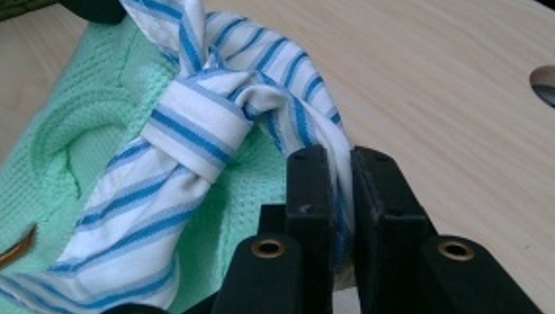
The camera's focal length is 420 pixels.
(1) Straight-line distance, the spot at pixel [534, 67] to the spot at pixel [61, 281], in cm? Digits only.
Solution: 31.0
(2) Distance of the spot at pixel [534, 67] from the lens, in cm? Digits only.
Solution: 28.6
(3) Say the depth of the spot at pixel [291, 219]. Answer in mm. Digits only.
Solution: 72
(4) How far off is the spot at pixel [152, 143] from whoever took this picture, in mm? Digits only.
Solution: 93
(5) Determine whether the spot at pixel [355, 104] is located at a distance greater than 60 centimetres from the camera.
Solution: No.
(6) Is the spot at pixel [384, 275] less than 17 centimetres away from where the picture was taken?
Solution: Yes.
